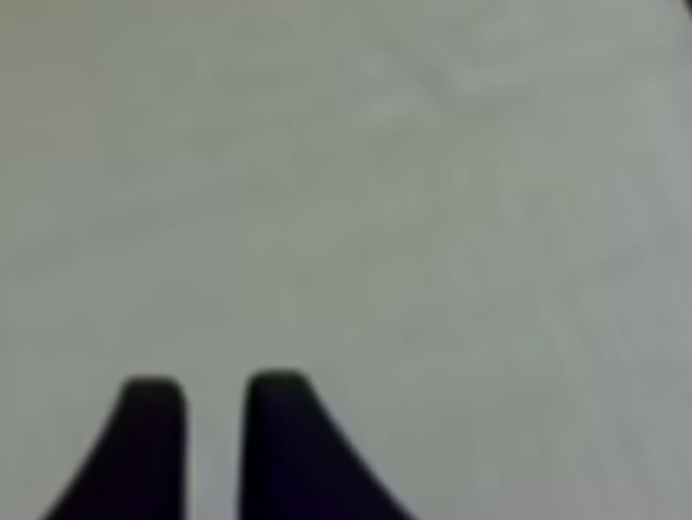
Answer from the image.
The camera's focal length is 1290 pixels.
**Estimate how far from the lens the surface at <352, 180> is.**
34.4 centimetres or so.

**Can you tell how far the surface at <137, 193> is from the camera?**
Roughly 34.0 centimetres.

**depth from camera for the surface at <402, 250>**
Looks like 33.8 centimetres.

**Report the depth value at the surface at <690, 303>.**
Close to 33.7 centimetres.

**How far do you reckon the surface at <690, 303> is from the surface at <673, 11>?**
Looks like 9.0 centimetres.

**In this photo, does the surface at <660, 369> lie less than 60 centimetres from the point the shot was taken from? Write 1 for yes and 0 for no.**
1

